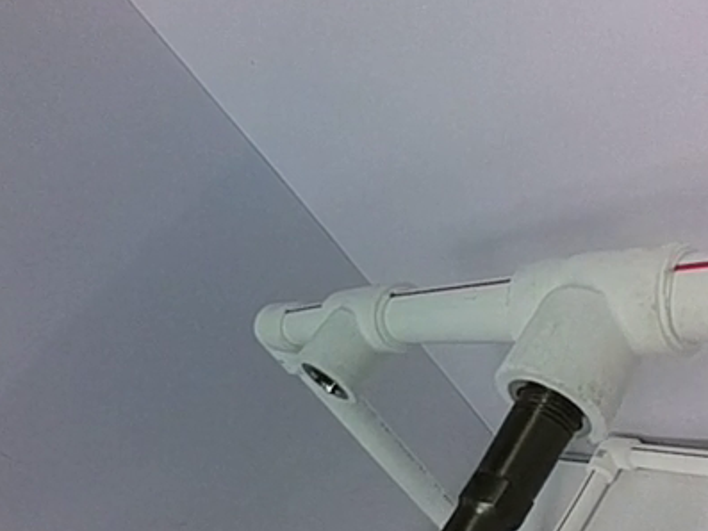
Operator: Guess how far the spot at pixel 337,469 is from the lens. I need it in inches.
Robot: 25.9 inches
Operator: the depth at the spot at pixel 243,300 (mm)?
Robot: 634 millimetres
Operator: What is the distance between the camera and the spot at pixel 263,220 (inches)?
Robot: 26.0 inches
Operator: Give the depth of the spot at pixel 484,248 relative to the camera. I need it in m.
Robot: 0.554 metres
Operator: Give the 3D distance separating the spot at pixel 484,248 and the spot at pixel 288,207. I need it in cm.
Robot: 23.5 centimetres
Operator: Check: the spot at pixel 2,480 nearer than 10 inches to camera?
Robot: No
